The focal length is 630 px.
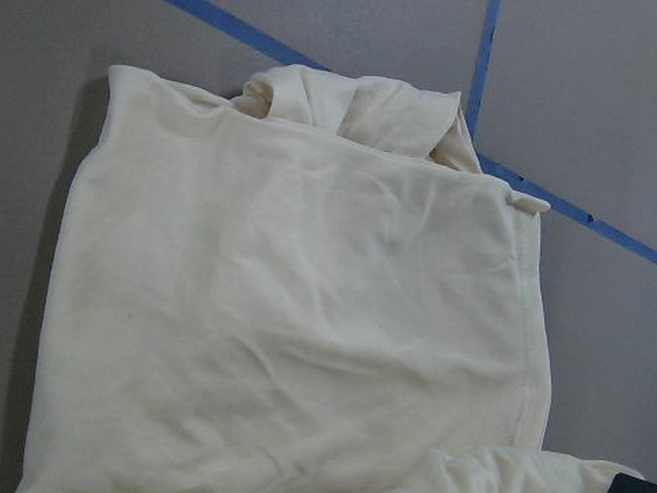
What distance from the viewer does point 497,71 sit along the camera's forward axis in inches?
15.89

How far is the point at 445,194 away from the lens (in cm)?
36.2

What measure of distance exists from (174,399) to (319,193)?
0.403 feet

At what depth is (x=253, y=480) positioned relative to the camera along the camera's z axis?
299 millimetres

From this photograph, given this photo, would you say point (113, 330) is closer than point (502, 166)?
Yes

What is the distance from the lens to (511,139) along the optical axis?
1.336ft

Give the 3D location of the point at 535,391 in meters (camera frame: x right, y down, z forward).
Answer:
(0.134, 0.094, 0.402)

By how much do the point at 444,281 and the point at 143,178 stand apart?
0.589 feet

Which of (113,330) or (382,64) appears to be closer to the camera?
(113,330)

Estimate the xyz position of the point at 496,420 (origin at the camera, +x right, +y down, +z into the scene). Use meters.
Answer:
(0.103, 0.107, 0.383)

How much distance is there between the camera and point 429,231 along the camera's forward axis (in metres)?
0.361

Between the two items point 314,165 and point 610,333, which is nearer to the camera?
point 314,165

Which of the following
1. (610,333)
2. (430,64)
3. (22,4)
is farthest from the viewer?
(610,333)

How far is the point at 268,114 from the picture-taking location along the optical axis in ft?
1.016

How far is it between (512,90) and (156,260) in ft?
0.846

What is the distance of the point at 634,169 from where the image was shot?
0.474m

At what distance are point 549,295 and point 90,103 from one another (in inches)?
11.99

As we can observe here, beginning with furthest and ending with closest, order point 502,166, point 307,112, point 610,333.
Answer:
point 610,333
point 502,166
point 307,112

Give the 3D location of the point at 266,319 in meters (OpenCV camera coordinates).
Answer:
(-0.030, 0.036, 0.310)

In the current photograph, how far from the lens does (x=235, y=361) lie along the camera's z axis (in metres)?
0.299

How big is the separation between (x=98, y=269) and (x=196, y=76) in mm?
103

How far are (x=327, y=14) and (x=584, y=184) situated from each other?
0.225 meters

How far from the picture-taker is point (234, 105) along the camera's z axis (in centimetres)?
30.5
